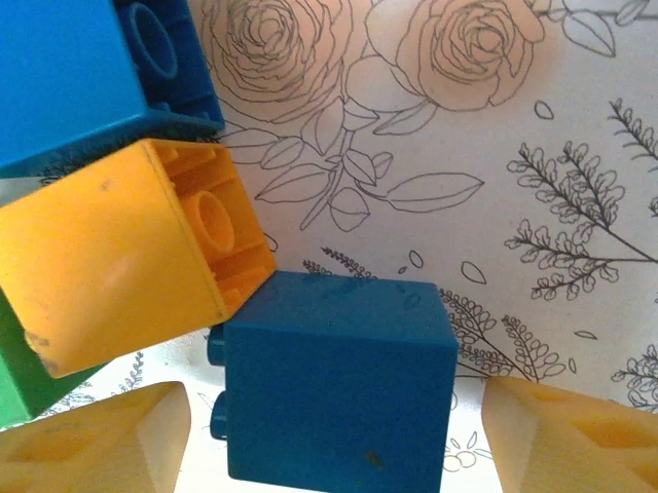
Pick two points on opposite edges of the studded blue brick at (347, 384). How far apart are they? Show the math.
Physical size ≈ 3.8 cm
Edge pixels: (225, 375), (450, 393)
Size in the image = sqrt((450 - 225)^2 + (393 - 375)^2) = 226 px
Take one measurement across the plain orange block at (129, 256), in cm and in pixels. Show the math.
Physical size ≈ 3.1 cm
Edge pixels: (91, 164), (165, 339)
Size in the image = sqrt((165 - 91)^2 + (339 - 164)^2) = 190 px
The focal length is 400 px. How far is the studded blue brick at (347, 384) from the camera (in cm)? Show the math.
Depth = focal length * physical size / size in the image = 400 * 3.8 / 226 = 6.7 cm
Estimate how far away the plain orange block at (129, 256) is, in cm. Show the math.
Depth = focal length * physical size / size in the image = 400 * 3.1 / 190 = 6.5 cm
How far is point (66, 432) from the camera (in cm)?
7.1
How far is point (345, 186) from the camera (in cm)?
9.0
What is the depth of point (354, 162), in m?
0.089
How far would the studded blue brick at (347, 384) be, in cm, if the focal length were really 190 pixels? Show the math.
Depth = focal length * physical size / size in the image = 190 * 3.8 / 226 = 3.2 cm
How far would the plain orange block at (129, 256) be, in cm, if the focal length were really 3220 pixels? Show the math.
Depth = focal length * physical size / size in the image = 3220 * 3.1 / 190 = 52.5 cm
